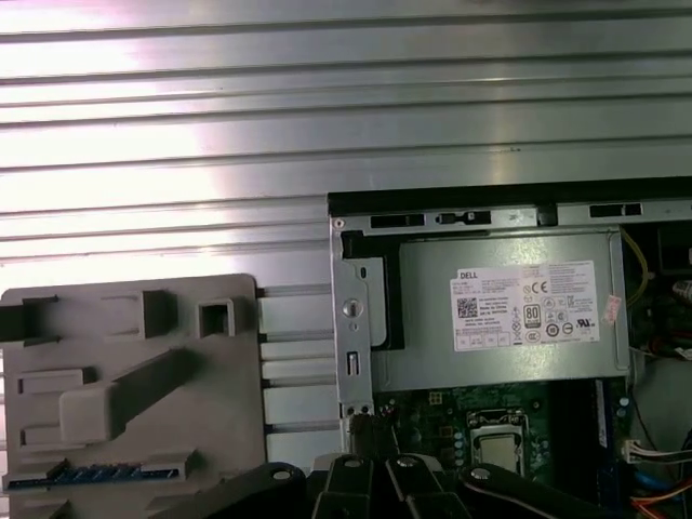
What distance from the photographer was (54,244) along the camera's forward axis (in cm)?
37.4

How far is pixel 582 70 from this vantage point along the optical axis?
15.30 inches

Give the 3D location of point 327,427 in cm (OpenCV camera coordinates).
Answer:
(-1.5, 14.2, 37.4)

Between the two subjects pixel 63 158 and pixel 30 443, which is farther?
pixel 63 158

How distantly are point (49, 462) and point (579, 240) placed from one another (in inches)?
17.17

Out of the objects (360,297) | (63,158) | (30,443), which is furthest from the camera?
(63,158)

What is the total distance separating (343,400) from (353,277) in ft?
0.20

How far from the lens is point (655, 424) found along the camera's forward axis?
37.3 cm

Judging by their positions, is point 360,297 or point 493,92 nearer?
point 360,297

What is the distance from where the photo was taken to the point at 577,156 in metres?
0.39

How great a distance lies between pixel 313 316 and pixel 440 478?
0.883ft

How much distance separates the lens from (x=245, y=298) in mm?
370

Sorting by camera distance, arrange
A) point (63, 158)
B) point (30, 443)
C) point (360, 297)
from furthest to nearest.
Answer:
1. point (63, 158)
2. point (30, 443)
3. point (360, 297)

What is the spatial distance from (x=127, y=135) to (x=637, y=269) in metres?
0.43

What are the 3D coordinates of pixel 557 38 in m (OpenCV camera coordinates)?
(0.195, -0.208, 0.388)

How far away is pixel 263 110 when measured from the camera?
0.38m

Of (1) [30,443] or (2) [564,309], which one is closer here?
(2) [564,309]

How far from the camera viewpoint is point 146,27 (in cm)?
38.1

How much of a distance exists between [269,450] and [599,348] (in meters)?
0.28

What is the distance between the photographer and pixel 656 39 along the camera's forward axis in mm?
391

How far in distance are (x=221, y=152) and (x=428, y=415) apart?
0.29 metres

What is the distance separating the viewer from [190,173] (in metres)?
0.38

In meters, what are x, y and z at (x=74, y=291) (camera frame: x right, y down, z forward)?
(-0.233, 0.022, 0.366)
